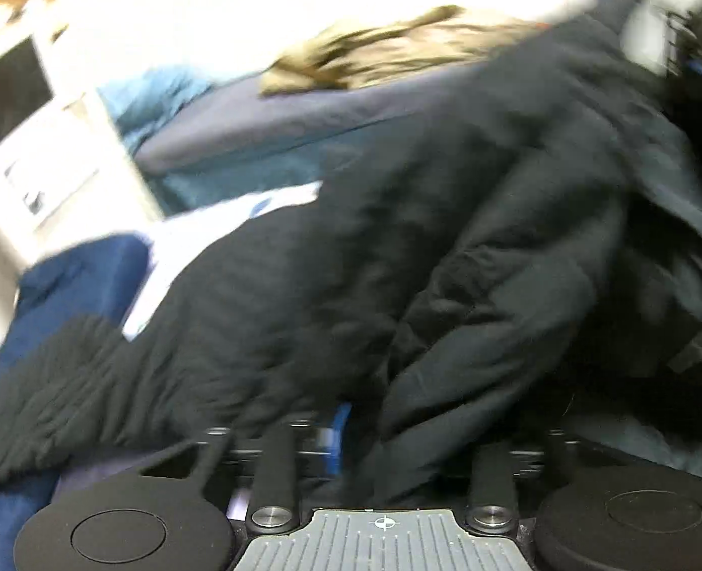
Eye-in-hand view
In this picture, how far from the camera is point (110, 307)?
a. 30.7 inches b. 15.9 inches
b. 15.9 inches
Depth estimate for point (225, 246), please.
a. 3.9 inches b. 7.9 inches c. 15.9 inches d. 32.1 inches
c. 15.9 inches
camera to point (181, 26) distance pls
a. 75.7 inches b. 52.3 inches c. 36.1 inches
b. 52.3 inches
